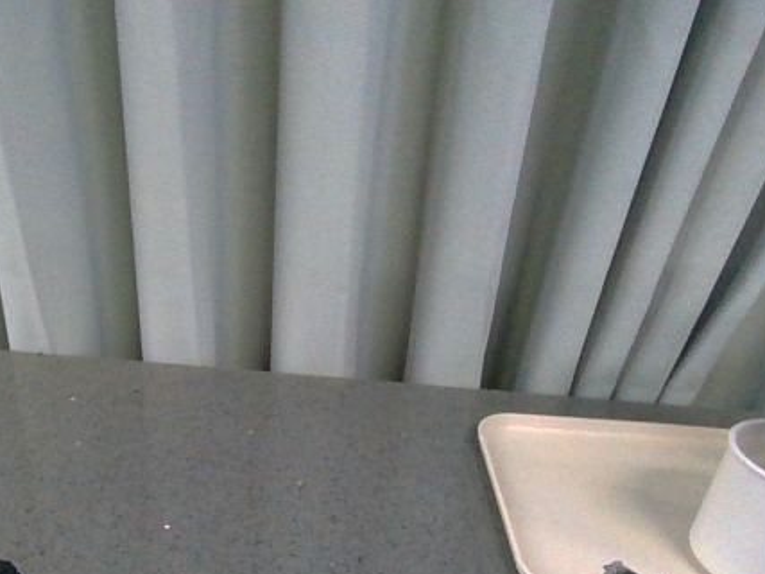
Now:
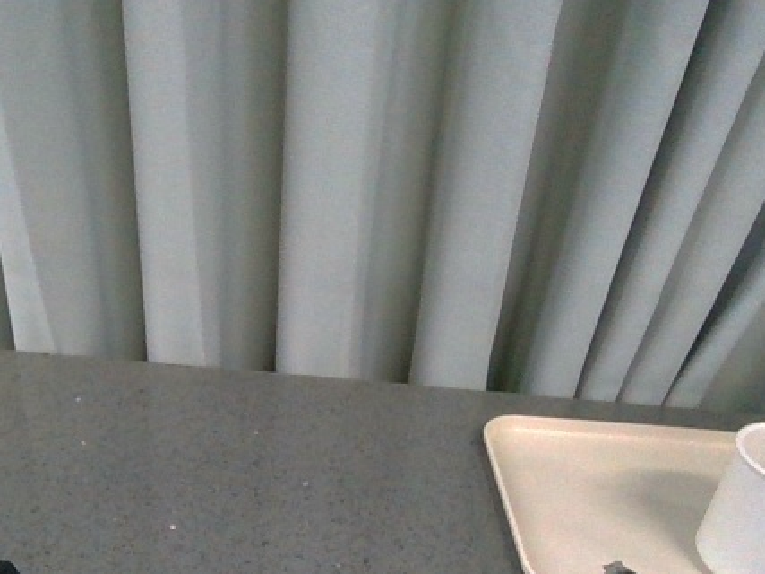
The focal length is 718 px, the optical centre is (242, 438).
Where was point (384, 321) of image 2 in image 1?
[378, 320]
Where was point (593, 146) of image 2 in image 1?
[586, 143]
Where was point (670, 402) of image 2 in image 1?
[665, 399]
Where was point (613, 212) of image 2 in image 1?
[606, 209]
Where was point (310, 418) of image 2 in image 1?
[305, 417]
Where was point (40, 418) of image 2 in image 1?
[35, 419]
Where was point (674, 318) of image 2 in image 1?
[668, 315]
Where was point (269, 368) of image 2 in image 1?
[264, 367]
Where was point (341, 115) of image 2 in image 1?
[334, 114]
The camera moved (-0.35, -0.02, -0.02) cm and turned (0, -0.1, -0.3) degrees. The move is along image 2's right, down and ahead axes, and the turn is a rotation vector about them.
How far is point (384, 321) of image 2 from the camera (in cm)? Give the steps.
In image 1: (378, 320)
Lens distortion: small
Corrected for the turn = (378, 320) rotated by (0, 0.1, 0.3) degrees = (380, 321)
Parallax in x = 380 - 384 = -4 px, too small to triangulate
Depth by eye ≈ 68.1 cm
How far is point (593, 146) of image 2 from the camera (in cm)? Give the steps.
In image 1: (586, 143)
Lens distortion: small
Corrected for the turn = (586, 143) rotated by (0, 0.1, 0.3) degrees = (589, 145)
Parallax in x = 589 - 593 = -4 px, too small to triangulate
Depth by eye ≈ 55.3 cm
